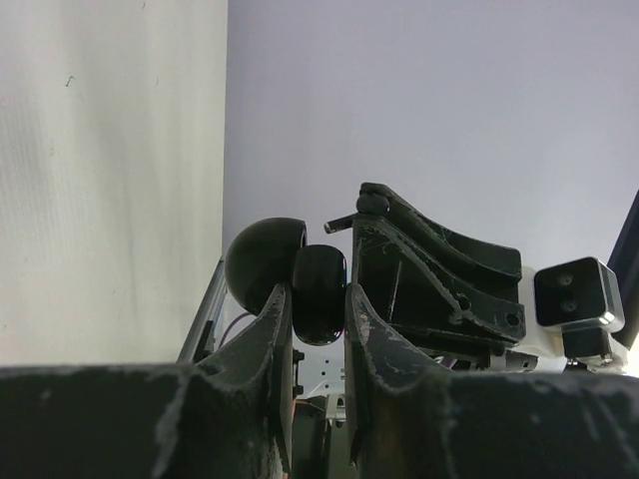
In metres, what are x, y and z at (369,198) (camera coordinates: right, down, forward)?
(0.021, -0.020, 0.188)

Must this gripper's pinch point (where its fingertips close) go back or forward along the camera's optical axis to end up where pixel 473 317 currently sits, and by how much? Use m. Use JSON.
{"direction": "forward", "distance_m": 0.061}

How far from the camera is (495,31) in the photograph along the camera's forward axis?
71.6 centimetres

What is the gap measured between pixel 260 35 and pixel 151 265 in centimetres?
52.5

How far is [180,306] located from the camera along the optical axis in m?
0.461

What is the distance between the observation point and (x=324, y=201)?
81.5cm

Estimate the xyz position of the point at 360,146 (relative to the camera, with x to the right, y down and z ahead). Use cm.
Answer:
(7.0, -18.4, 77.7)

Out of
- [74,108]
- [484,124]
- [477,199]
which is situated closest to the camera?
[74,108]

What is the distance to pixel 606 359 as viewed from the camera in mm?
226

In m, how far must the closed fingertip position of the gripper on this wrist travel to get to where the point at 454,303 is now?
0.094

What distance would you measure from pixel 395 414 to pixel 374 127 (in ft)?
2.484

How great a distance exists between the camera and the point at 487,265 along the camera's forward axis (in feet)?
0.760

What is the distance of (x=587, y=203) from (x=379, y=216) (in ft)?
2.858

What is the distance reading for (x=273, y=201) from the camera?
80.7 centimetres

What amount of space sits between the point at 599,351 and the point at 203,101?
49.4cm

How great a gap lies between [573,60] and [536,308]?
717 mm

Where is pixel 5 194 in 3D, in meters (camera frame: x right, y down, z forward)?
(-0.128, -0.018, 0.154)

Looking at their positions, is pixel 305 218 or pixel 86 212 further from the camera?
pixel 305 218

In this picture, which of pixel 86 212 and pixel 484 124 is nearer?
pixel 86 212

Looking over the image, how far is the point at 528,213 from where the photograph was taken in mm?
851

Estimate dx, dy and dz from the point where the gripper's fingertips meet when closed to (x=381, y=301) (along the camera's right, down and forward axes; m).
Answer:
(0.034, 0.017, 0.073)

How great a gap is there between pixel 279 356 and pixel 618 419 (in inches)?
2.94

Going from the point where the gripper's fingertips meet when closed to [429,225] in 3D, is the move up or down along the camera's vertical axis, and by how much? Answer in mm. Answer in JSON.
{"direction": "up", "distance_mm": 27}

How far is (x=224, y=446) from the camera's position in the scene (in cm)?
5.1

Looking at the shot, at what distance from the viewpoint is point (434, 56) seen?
72.4cm

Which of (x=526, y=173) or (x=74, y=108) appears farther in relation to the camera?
(x=526, y=173)

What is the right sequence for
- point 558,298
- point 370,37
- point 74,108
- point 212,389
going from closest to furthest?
point 212,389 < point 74,108 < point 558,298 < point 370,37
